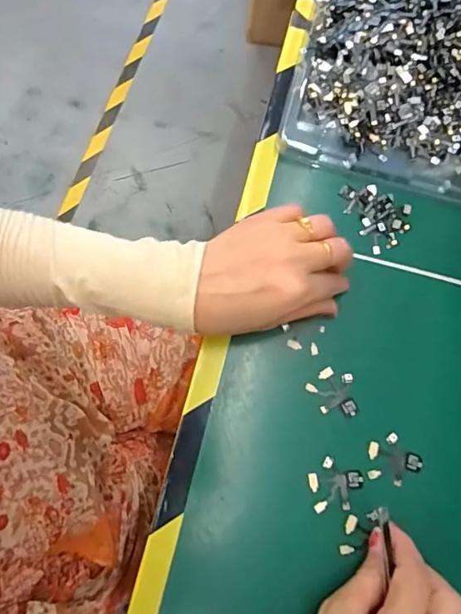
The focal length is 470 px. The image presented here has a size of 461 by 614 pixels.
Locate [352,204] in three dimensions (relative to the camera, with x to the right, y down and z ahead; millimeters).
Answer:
(97, -85, 379)

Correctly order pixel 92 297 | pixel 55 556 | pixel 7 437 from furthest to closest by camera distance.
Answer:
1. pixel 55 556
2. pixel 7 437
3. pixel 92 297

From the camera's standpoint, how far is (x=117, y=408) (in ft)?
1.599

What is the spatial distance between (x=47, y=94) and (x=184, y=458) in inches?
48.51

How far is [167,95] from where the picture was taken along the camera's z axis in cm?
126.3

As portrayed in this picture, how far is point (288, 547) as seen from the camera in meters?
0.324

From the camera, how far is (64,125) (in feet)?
3.954

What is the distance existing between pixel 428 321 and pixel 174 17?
1386mm

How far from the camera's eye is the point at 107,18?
1320 millimetres

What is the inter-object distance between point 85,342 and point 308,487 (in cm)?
26.7

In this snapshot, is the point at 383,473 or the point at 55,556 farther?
the point at 55,556

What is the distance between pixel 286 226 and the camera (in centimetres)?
30.9

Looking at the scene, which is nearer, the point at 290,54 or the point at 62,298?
the point at 62,298

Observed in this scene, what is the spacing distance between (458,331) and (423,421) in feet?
0.238

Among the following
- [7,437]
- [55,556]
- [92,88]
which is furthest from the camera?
[92,88]

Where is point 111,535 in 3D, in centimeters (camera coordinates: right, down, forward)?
(-11.1, 20.6, 45.6)

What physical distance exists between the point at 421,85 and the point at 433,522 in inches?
13.00

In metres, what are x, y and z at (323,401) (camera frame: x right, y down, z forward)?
(0.064, 0.063, 0.342)

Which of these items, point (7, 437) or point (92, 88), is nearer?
point (7, 437)

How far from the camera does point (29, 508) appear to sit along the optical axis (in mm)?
393

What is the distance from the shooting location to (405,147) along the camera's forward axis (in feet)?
1.248

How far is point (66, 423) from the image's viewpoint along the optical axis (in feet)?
1.482

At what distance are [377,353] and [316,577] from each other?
148 millimetres
